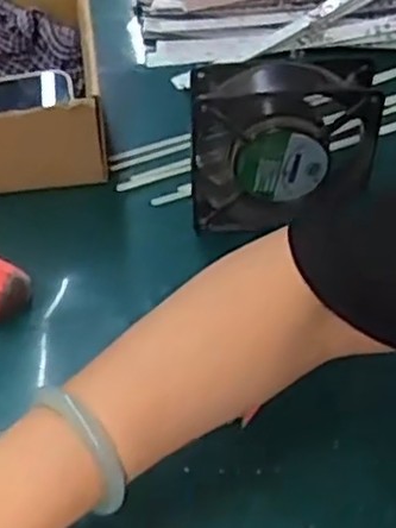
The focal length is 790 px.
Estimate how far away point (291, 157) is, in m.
0.52
